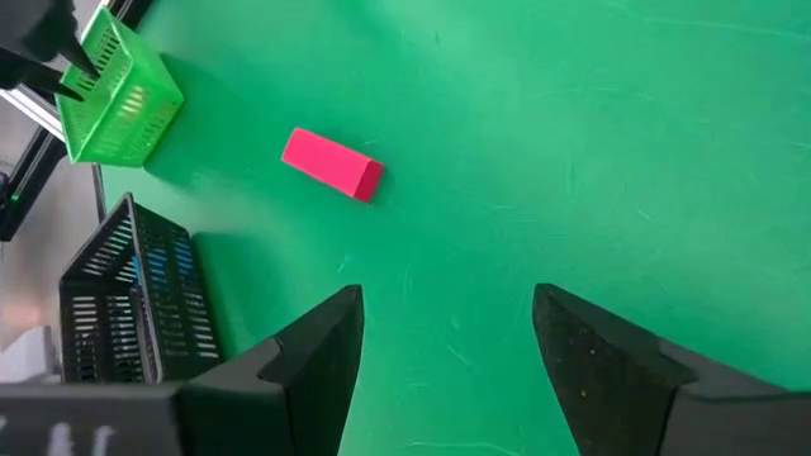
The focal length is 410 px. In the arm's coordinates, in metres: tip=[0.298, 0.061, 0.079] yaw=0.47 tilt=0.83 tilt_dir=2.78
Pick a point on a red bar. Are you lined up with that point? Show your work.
Red bar: at (332, 165)
Spot straight below the gripper: (548, 309)
Offset right in the image ~ -0.112 m
Offset up in the image ~ 0.084 m
Image right, in the arm's axes = (cos(yaw), sin(yaw)) = (cos(0.47), sin(0.47)) = (0.892, 0.453)
Image up, in the arm's axes = (-sin(yaw), cos(yaw)) = (-0.453, 0.892)
Move = offset right * image right + offset up * image up = -0.112 * (0.892, 0.453) + 0.084 * (-0.453, 0.892) = (-0.138, 0.024) m
New position = tip + move = (0.298, 0.061) + (-0.138, 0.024) = (0.160, 0.085) m
Length of the move = sqrt((-0.138)**2 + 0.024**2) = 0.140 m
Lined up (within 0.02 m)? 0.140 >= 0.02, so no
